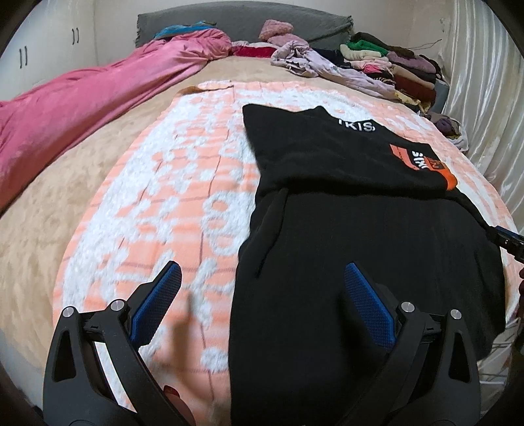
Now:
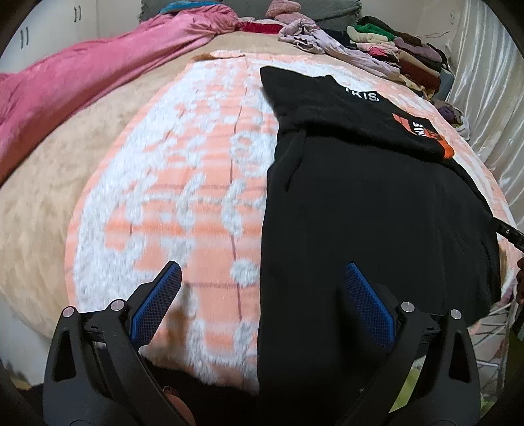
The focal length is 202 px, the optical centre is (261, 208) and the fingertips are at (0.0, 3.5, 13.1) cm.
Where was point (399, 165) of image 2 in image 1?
[397, 215]
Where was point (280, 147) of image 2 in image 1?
[256, 216]
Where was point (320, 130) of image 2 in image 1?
[305, 185]
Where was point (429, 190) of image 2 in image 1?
[430, 240]
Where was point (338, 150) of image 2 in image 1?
[325, 210]
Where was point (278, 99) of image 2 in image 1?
[260, 147]
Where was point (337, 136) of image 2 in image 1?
[324, 189]
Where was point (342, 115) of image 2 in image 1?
[332, 160]
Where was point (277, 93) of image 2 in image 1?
[259, 139]
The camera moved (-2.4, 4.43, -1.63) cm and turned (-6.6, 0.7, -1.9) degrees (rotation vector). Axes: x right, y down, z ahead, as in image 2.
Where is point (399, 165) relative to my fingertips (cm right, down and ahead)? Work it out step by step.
Match in image 1: (397, 215)
Lens distortion: too large to triangulate
Estimated depth ≈ 20.1 cm
Right of the camera ≈ 16.9 cm
Down from the camera ≈ -5.3 cm
Offset = (right, down, depth) - fingertips = (16.9, -5.3, 20.1) - (0.0, 3.5, 13.1) = (16.9, -8.8, 7.0) cm
Between the fingers? no
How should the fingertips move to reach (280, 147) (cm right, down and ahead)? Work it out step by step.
Match in image 1: (256, 216)
Lens distortion: small
With the camera's turn undone = (256, 216) rotated by (6.6, -0.7, 1.9) degrees = (254, 192)
Parallax in y = 192 - 147 = 45 px
Pixels from centre = 192 - 208 = -16 px
Depth = (focal length * move down - pixels from centre * move ahead) / parallax = (202 * 4.43 - (-16) * (-1.63)) / 45 = (894.86 - 26.08) / 45 = 868.78 / 45 = 19.3 cm
Right of the camera ≈ 1.9 cm
Down from the camera ≈ -6.0 cm
Offset = (right, down, depth) - fingertips = (1.9, -6.0, 19.3) - (0.0, 3.5, 13.1) = (1.9, -9.5, 6.2) cm
Between the fingers? no
